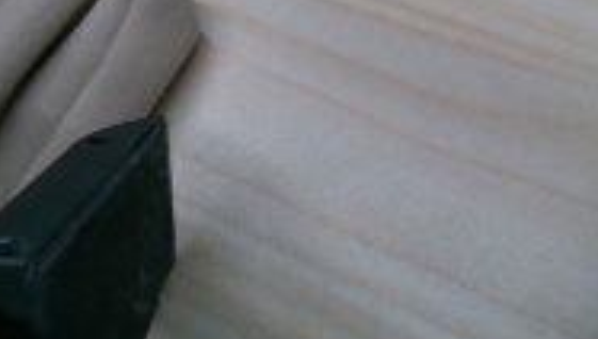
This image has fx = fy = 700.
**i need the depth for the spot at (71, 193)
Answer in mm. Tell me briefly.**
Measured from the camera, the spot at (71, 193) is 70 millimetres away.

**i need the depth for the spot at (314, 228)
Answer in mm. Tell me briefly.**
Measured from the camera, the spot at (314, 228) is 109 millimetres away.

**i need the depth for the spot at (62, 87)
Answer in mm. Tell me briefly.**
Measured from the camera, the spot at (62, 87) is 110 millimetres away.

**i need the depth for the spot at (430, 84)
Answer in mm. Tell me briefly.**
Measured from the camera, the spot at (430, 84) is 118 millimetres away.

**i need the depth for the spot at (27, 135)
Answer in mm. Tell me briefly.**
Measured from the camera, the spot at (27, 135) is 107 millimetres away.

